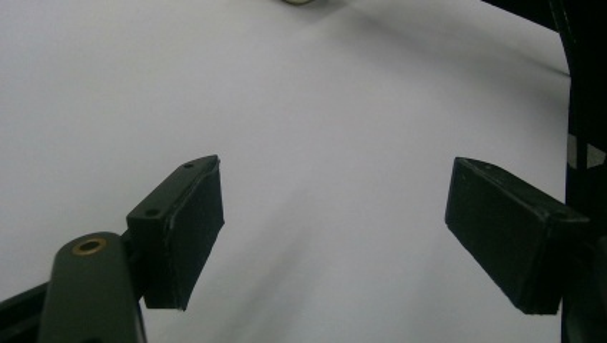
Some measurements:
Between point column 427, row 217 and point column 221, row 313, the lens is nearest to point column 221, row 313.
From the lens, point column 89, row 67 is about 0.23m away.
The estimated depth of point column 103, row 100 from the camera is 0.21m.
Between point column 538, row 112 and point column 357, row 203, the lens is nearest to point column 357, row 203.
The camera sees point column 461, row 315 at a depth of 0.17m.
